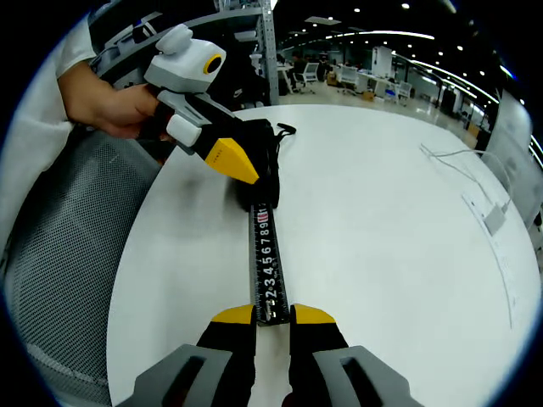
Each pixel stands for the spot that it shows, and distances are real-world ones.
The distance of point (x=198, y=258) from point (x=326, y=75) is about 5.167m.
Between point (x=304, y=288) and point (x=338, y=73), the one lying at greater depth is point (x=338, y=73).
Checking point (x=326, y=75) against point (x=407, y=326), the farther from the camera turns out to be point (x=326, y=75).
